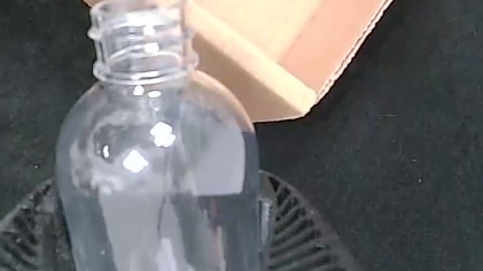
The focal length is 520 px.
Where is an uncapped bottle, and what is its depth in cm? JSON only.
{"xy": [152, 144], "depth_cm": 10.5}
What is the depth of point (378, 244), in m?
0.20
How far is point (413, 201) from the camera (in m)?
0.20
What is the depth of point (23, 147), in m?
0.17
